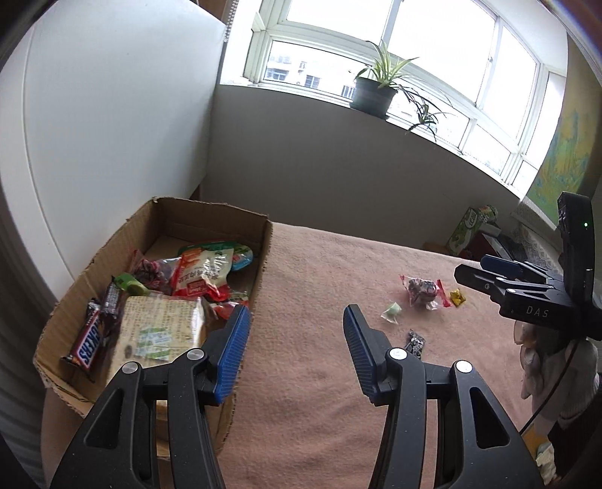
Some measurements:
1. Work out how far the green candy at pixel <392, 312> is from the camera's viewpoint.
0.275 metres
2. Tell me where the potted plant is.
The potted plant is on the windowsill.
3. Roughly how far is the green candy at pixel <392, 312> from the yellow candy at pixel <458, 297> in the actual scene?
0.169 metres
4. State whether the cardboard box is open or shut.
The cardboard box is open.
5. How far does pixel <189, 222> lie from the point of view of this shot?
0.281 metres
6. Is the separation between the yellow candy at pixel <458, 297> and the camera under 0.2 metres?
No
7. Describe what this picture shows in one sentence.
Black gripper jaws reach over a pink cloth-covered surface with a cardboard box of packaged snacks and a few loose wrapped items, while a gloved hand holds another black device near a window.
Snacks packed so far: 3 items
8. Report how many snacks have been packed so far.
3 items have been packed so far.
